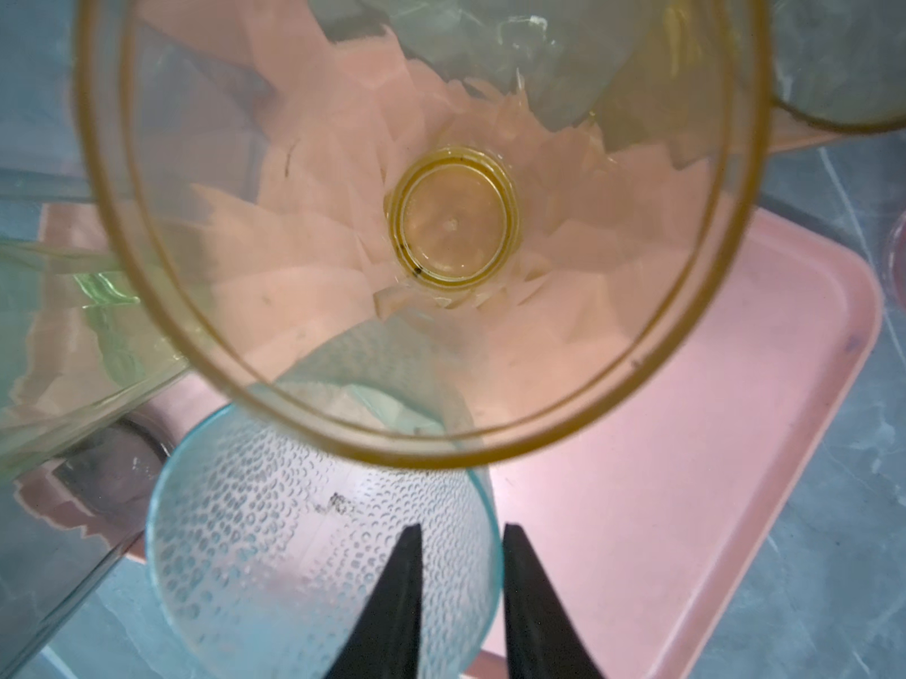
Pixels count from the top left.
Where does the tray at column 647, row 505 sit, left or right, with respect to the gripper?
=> right
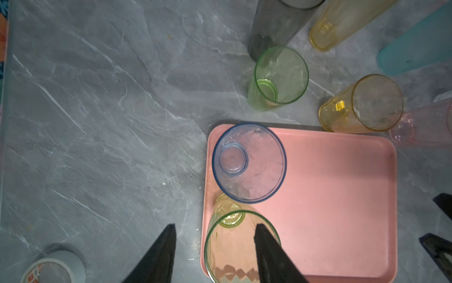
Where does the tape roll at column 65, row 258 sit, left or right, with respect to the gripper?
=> left
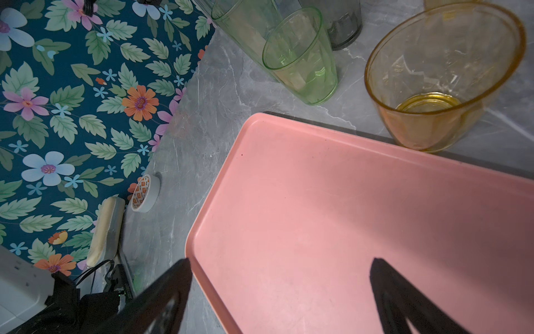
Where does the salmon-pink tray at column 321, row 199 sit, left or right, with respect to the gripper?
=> right
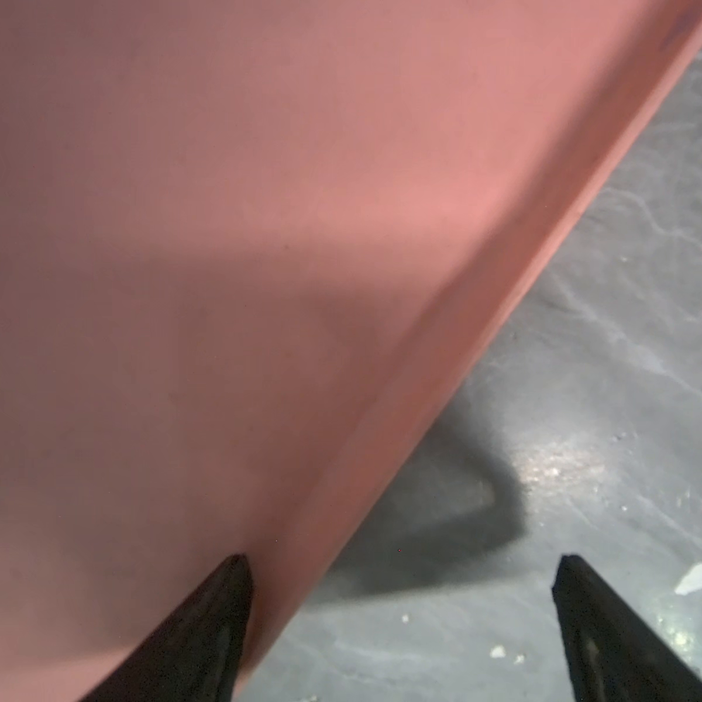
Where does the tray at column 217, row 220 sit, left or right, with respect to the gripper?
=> left
